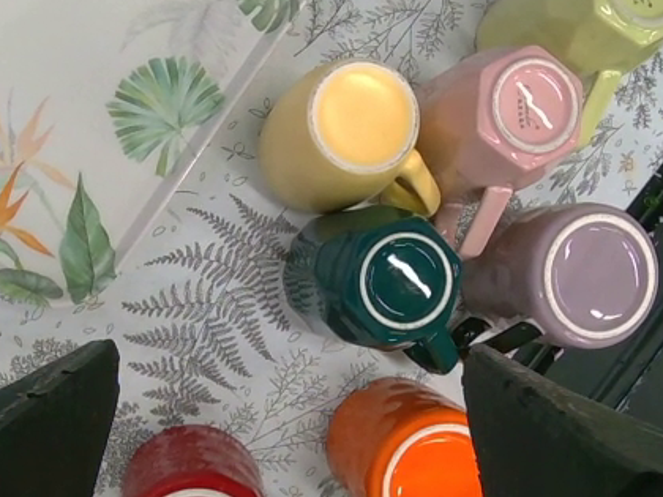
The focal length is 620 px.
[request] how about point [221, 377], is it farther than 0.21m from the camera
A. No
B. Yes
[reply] B
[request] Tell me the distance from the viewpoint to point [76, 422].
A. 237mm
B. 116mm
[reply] B
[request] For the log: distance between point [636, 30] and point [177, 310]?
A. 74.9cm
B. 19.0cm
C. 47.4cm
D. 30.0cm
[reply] D
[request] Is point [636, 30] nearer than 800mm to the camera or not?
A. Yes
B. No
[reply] A
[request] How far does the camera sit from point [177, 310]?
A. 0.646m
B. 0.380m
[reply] B
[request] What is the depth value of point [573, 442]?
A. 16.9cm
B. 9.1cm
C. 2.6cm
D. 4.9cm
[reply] B
